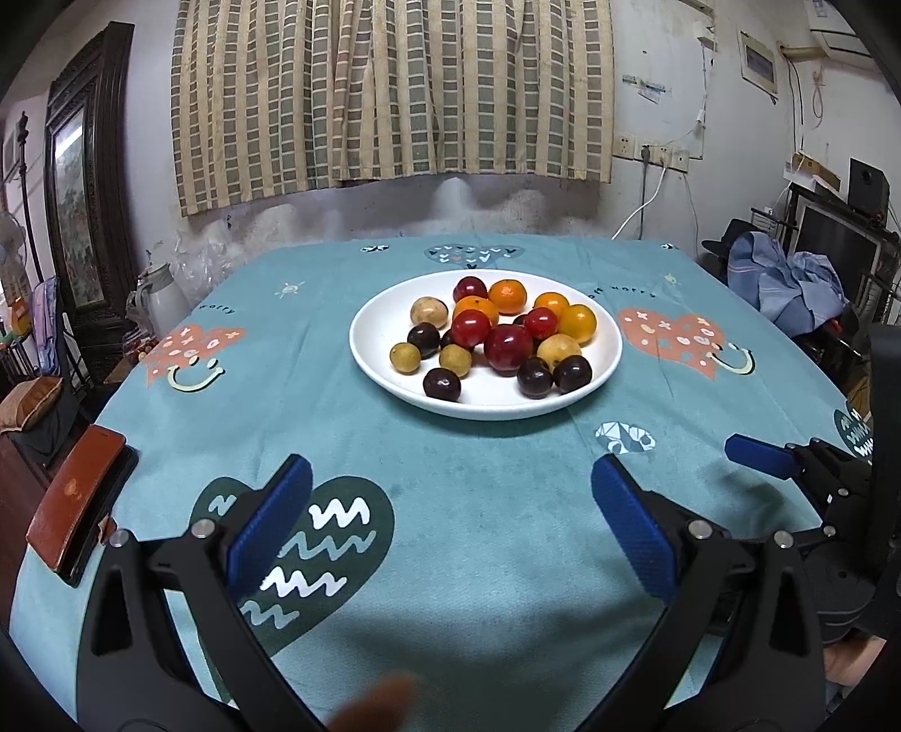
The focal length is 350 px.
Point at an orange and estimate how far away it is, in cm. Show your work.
Pixel: (508, 293)
Edge pixels: (507, 279), (507, 315)
Apparent size = 315 - 279 = 36 px
Physical size ≈ 4.0 cm
Distance = focal length × physical size / apparent size = 350 × 4.0 / 36 = 38.9 cm
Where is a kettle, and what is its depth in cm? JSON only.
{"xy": [161, 300], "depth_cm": 67.4}
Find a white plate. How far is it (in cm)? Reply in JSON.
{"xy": [380, 313], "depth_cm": 35.6}
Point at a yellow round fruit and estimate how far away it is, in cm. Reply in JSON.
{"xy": [577, 321], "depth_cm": 31.3}
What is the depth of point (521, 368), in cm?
26.6
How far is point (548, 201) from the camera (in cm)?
102.4
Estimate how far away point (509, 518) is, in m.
0.187
